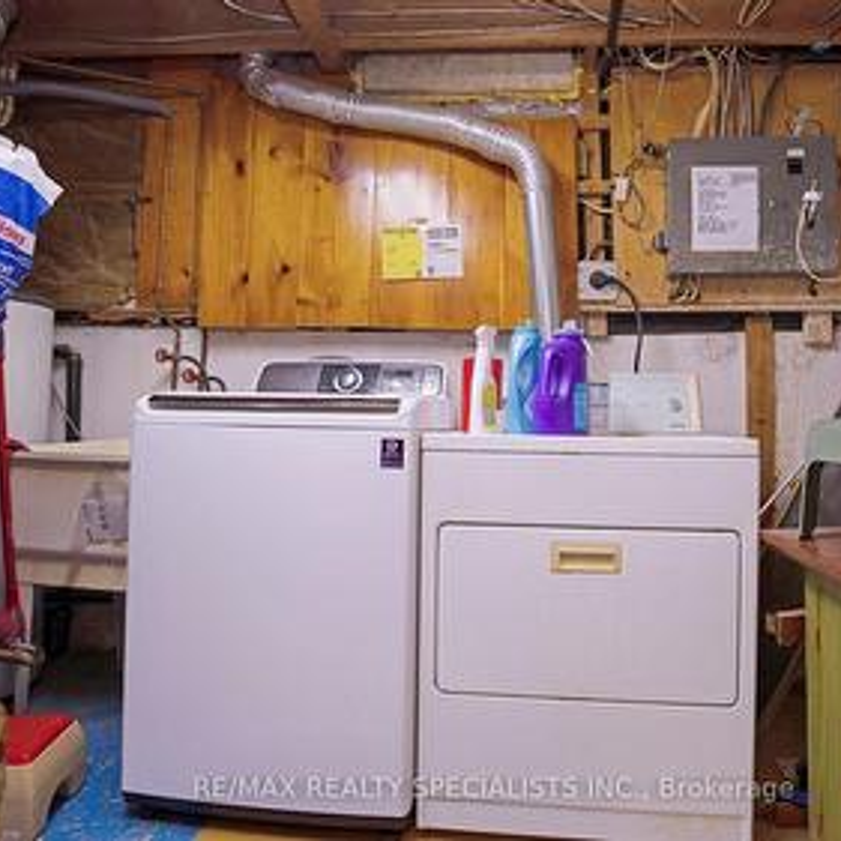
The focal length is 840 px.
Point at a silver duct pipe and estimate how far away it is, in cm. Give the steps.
Position in the image: (441, 133)
Edges: (249, 55), (555, 231)
Span in pixels = √((555 − 249)² + (231 − 55)²) = 353 px
Physical span ≈ 92.7 cm
Depth = focal length × physical span / span in pixels = 840 × 92.7 / 353 = 220.6 cm
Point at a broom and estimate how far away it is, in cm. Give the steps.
Position in the image: (10, 612)
Edges: (1, 336), (1, 659)
Span in pixels = 659 − 336 = 323 px
Physical span ≈ 69.3 cm
Depth = focal length × physical span / span in pixels = 840 × 69.3 / 323 = 180.2 cm
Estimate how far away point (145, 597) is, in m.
1.536
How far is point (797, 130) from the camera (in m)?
2.238
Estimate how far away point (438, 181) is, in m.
2.293
